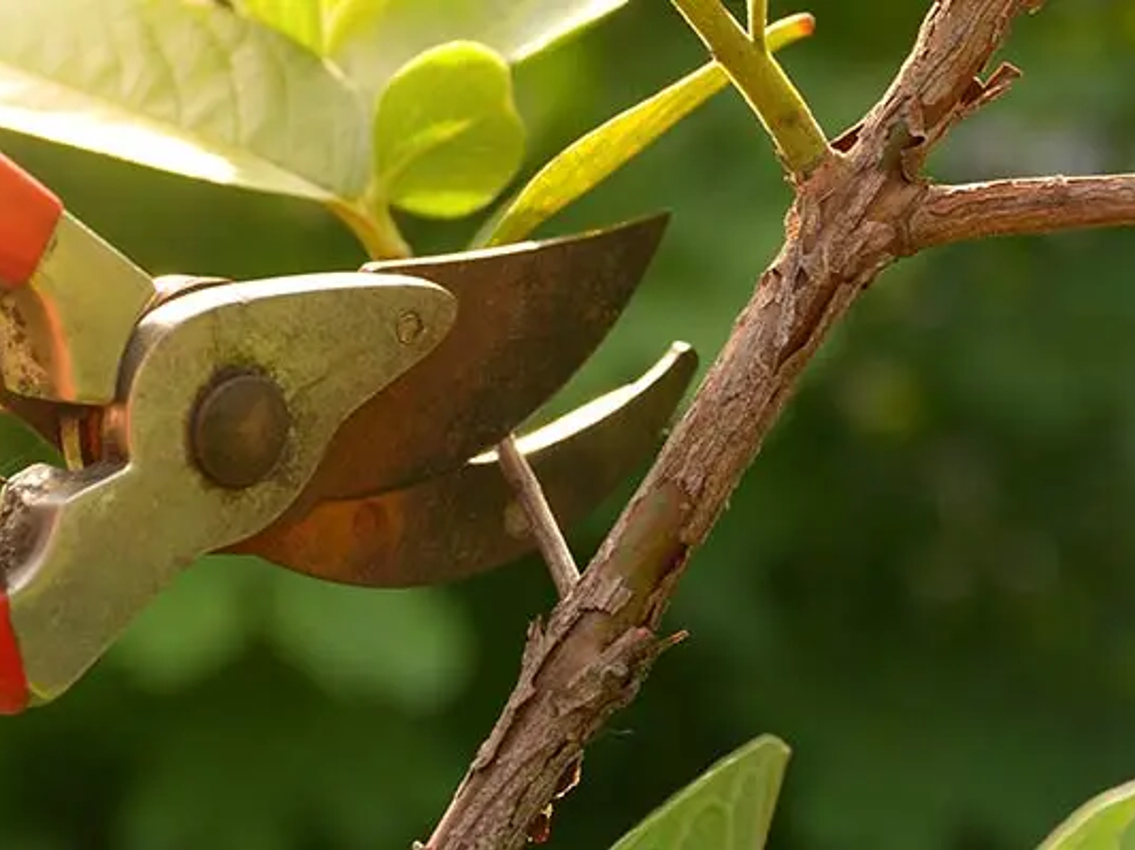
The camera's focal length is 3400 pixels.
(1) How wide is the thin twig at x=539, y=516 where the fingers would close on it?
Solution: 4 millimeters
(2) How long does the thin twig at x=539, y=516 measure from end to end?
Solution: 20 millimeters
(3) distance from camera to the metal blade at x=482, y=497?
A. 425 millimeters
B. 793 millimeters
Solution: A. 425 millimeters
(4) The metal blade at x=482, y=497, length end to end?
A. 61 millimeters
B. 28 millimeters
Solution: A. 61 millimeters
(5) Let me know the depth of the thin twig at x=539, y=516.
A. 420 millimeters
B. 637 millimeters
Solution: A. 420 millimeters
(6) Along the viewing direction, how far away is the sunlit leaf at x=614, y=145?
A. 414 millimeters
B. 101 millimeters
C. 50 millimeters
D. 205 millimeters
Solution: A. 414 millimeters
